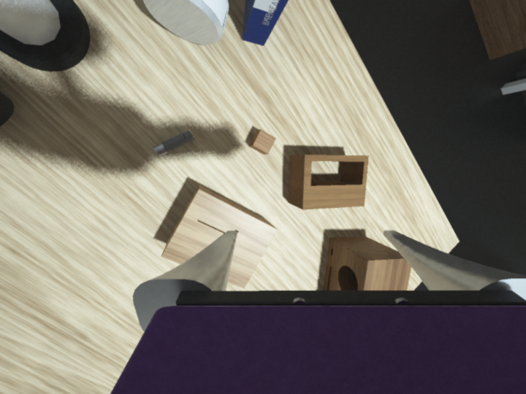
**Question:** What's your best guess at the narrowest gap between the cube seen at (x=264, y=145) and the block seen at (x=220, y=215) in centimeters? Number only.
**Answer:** 8.3

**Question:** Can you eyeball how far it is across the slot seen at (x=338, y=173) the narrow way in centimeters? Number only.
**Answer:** 3.3

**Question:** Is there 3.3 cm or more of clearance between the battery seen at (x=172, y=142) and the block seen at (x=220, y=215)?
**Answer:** Yes.

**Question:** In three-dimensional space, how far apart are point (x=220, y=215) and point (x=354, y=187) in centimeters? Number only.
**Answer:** 19.4

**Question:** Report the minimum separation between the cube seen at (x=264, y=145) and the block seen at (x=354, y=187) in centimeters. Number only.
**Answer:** 3.7

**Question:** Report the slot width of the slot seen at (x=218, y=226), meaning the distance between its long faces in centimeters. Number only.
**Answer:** 1.1

